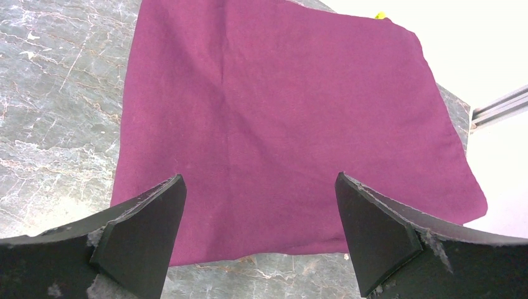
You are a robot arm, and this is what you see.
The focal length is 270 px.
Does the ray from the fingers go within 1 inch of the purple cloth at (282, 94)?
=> no
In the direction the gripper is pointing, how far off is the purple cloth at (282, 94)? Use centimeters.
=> 16 centimeters
